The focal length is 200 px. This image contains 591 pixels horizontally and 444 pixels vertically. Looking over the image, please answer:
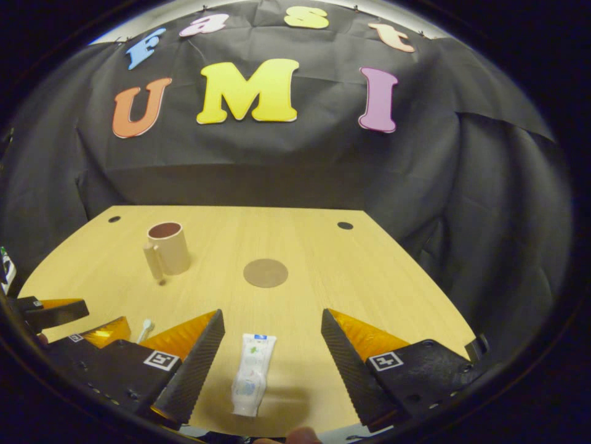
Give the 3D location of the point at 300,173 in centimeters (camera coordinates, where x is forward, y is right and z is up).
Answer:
(70.9, 2.0, 19.7)

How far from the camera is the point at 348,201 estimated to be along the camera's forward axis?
0.77 meters

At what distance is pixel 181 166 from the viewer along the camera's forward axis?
660 millimetres

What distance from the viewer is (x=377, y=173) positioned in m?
0.72

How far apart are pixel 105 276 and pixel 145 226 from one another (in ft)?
0.94

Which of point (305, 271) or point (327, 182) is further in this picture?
point (327, 182)

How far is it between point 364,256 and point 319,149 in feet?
1.44

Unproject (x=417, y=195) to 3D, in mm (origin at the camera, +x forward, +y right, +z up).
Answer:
(754, 525, 142)

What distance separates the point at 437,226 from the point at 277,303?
0.87m

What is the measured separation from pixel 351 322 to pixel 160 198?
86.8cm

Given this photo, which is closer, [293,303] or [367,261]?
[293,303]

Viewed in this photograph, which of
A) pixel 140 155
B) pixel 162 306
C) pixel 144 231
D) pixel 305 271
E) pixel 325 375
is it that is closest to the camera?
pixel 325 375

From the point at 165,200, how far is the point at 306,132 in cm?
62.7

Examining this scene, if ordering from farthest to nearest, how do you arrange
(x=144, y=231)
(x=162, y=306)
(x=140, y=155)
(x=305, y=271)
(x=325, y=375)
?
(x=140, y=155), (x=144, y=231), (x=305, y=271), (x=162, y=306), (x=325, y=375)

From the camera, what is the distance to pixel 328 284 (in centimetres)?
37.8

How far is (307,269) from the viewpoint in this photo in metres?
0.42

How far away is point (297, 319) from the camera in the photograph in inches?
11.47

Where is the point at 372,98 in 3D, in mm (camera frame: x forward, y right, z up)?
(589, 299, 524)

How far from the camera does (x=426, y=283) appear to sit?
0.38 meters

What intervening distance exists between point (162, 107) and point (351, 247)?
2.927ft

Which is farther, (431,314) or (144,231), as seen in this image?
(144,231)

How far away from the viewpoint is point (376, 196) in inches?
29.95

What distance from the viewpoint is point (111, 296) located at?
0.831 feet
